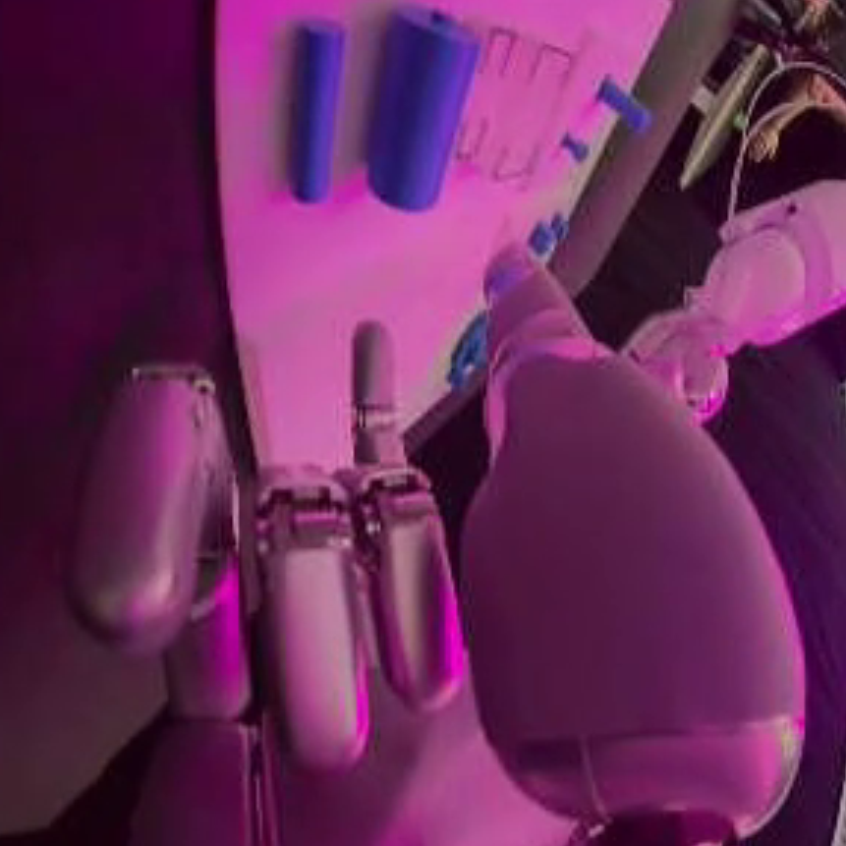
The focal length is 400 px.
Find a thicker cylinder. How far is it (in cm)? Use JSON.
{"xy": [420, 107], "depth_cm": 11.7}
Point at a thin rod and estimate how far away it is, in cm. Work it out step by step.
Pixel: (316, 107)
Opposite edges: (310, 202), (320, 22)
Span in the image = √((320 - 310)² + (202 - 22)²) = 180 px
Real span ≈ 4.7 cm
Depth = focal length × real span / span in the image = 400 × 4.7 / 180 = 10.4 cm
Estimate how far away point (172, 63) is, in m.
0.07
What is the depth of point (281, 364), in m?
0.19
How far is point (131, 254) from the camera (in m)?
0.10
